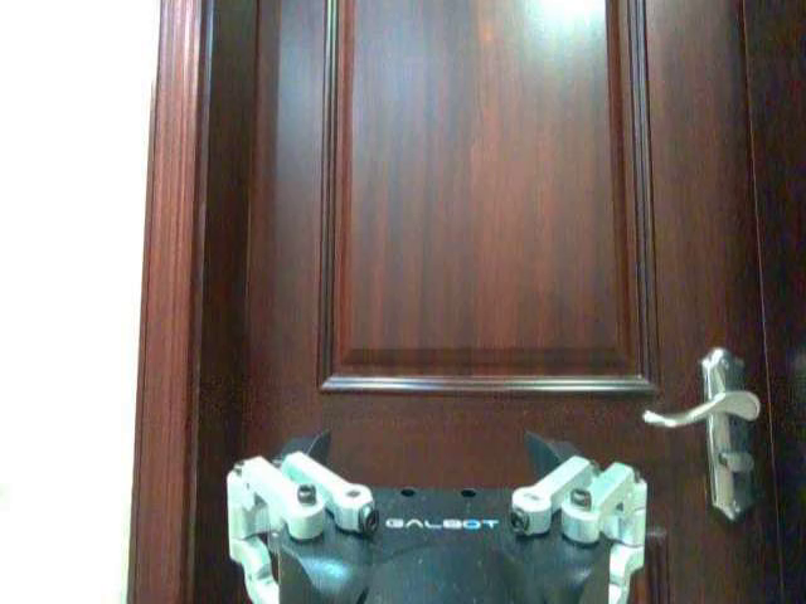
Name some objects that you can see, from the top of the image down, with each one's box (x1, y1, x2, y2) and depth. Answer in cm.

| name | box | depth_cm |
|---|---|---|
| brown wooden door | [243, 0, 777, 603] | 56.6 |
| silver door handle | [642, 349, 761, 521] | 45.1 |

